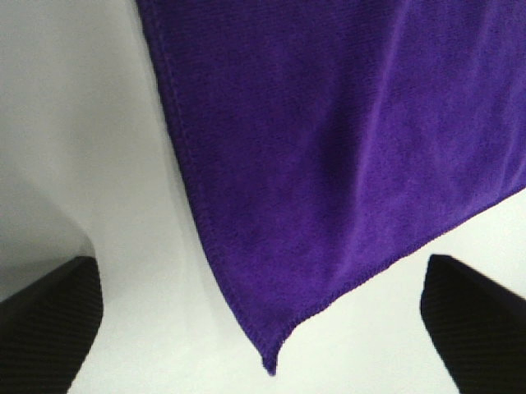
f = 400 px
[request] how far to the cloth at 342,130 from gripper tips in each direction
[reply] The fingertips need to go 0.032 m right, 0.034 m up and 0.051 m forward.
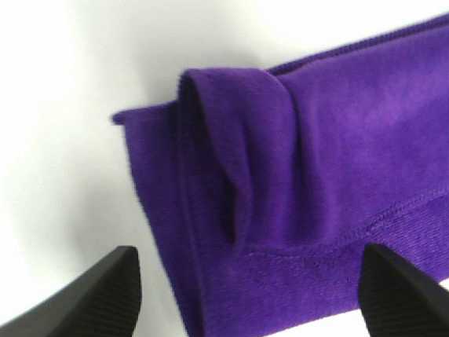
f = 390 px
[request] how far to the towel at 272,170 from gripper tips in each direction
[reply] The fingertips need to go 0.011 m right, 0.014 m up and 0.053 m forward.
